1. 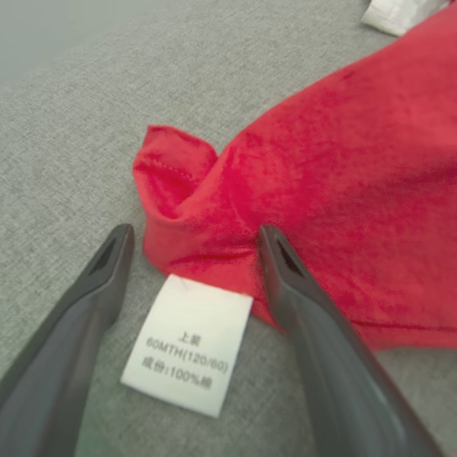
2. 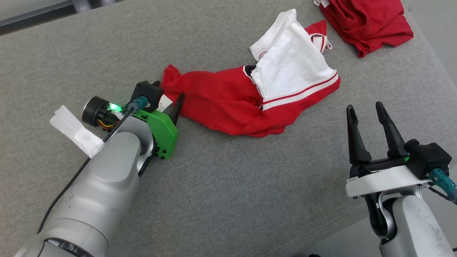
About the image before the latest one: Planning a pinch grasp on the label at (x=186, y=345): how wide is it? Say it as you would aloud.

three centimetres

